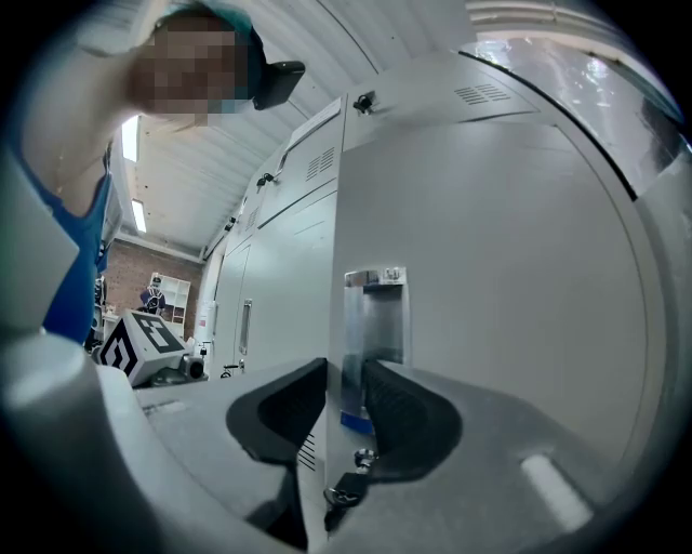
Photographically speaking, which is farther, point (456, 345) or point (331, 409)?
point (331, 409)

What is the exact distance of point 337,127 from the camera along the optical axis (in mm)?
288

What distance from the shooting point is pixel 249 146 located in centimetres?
140.6

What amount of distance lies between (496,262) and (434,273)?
48 mm

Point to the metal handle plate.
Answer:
(373, 315)

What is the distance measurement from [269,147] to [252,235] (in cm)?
186.4

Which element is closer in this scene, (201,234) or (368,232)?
(368,232)

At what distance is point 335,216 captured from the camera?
0.205 metres

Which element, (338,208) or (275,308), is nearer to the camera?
(338,208)

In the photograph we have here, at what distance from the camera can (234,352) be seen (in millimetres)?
310

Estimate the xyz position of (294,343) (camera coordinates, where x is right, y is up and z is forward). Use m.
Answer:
(-0.067, -0.084, 0.193)

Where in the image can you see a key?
[346,488]

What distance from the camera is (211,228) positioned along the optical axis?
9.592ft

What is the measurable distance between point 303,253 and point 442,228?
0.176m

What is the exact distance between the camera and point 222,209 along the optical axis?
94.41 inches

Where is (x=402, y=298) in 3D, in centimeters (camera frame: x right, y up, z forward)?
(4.8, -1.9, 13.7)

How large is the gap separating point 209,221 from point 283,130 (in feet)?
8.437

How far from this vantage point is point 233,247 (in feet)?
1.648

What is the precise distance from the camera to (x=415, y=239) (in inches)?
5.33
